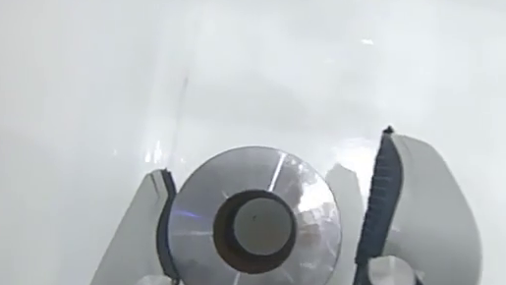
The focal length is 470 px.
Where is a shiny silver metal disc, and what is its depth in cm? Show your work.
Position in the image: (254, 219)
Edge pixels: (168, 232), (340, 232)
Apparent size = 340 − 168 = 172 px
True size ≈ 3.7 cm
Distance = focal length × true size ÷ apparent size = 470 × 3.7 ÷ 172 = 10.1 cm
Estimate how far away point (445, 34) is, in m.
0.16
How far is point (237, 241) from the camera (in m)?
0.10
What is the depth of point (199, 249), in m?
0.10
